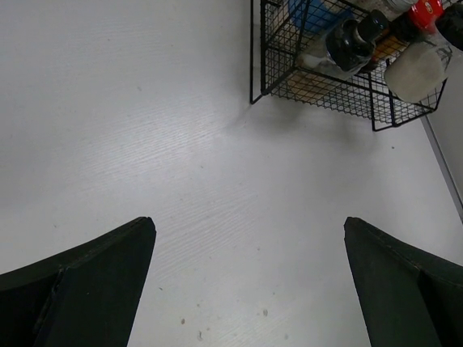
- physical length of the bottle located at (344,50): 14 cm
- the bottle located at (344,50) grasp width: 6 cm
